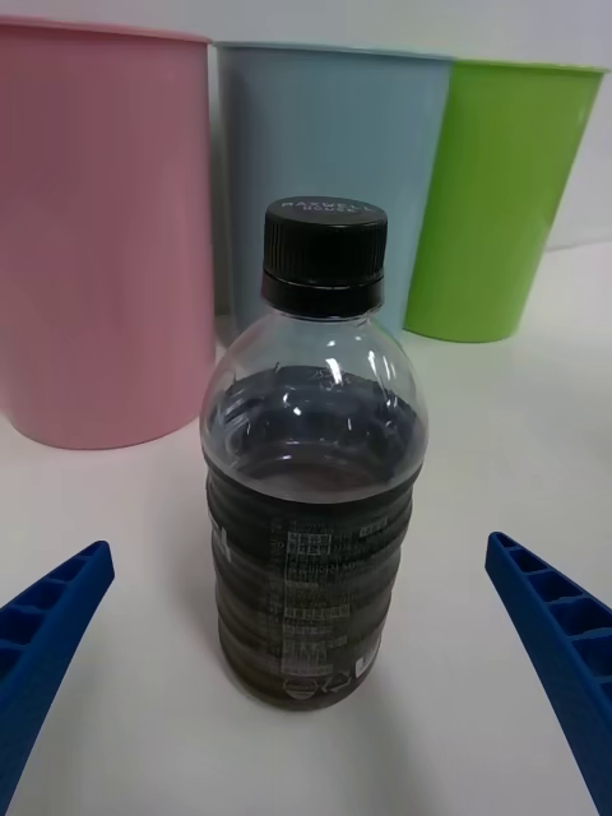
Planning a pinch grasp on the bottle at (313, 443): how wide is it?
6.4 cm

